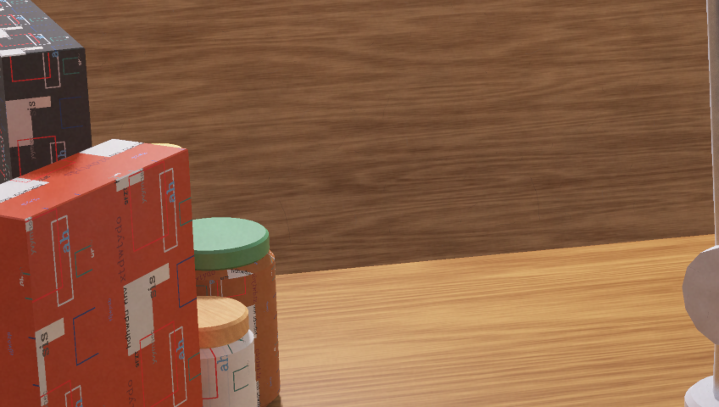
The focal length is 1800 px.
- Is it the surface at (718,281) or the surface at (134,116) that's closer to the camera?
- The surface at (718,281)
- Depth reading at the surface at (253,348)?
- 1.21 m
- How far does the surface at (228,365) lie from the point of view of this shot?
- 1.18 m
